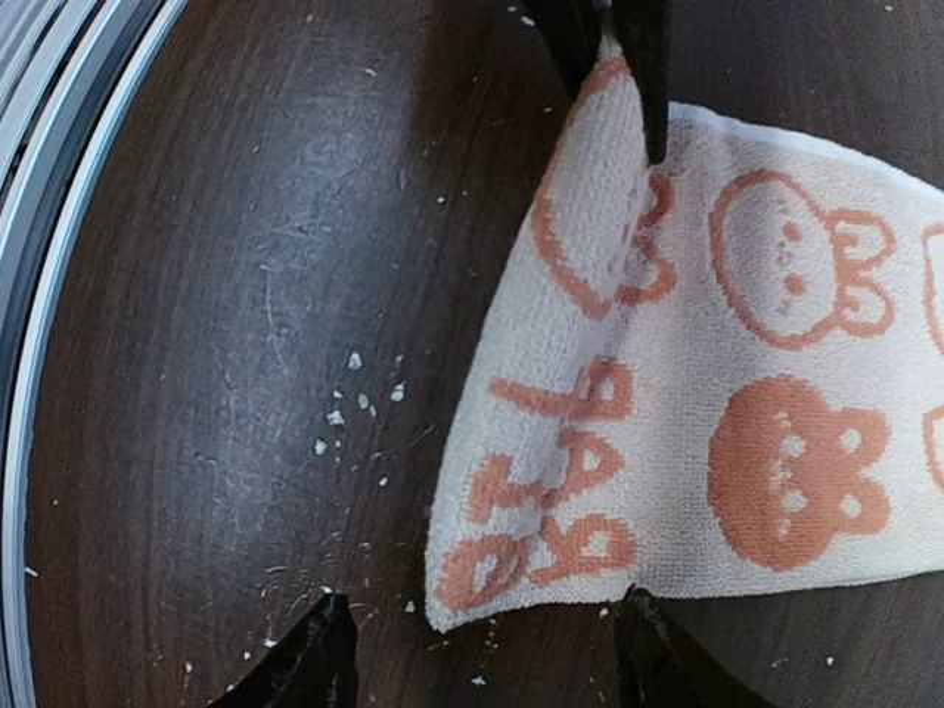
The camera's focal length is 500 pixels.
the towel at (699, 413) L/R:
right
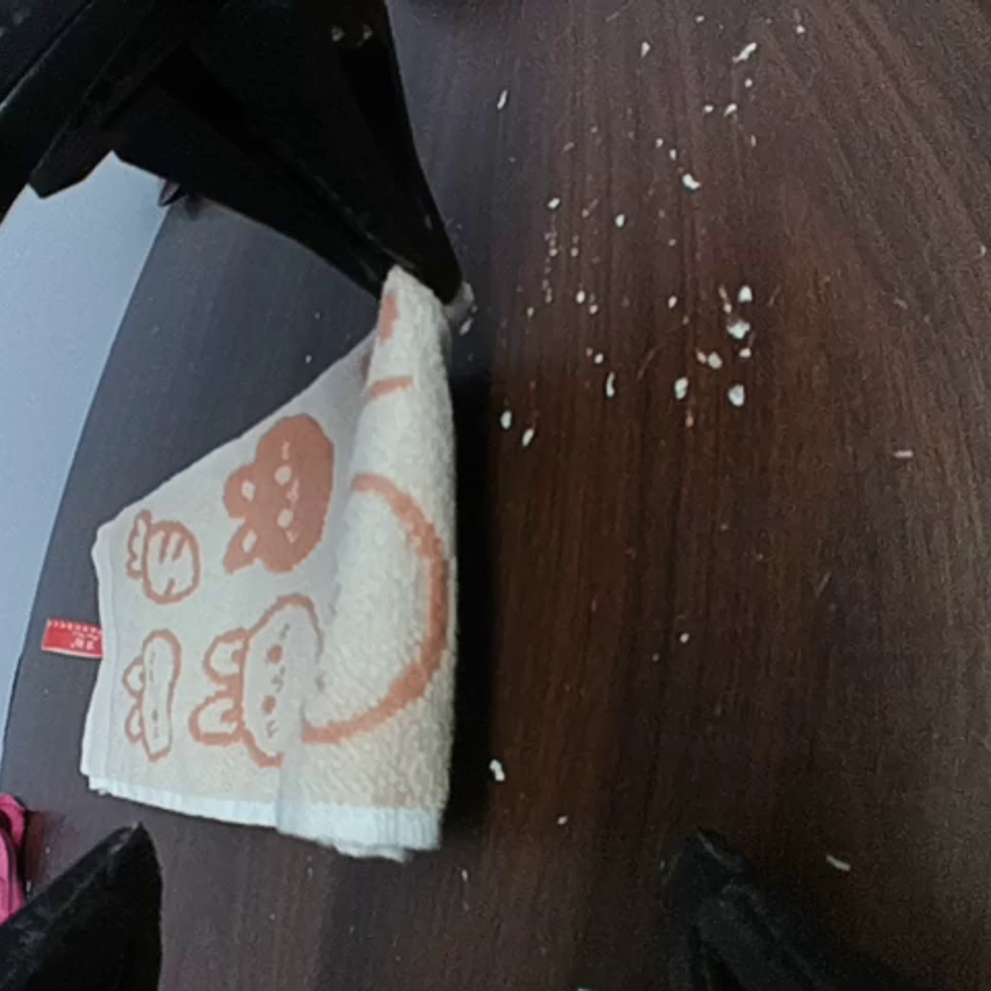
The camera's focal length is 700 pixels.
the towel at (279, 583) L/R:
left
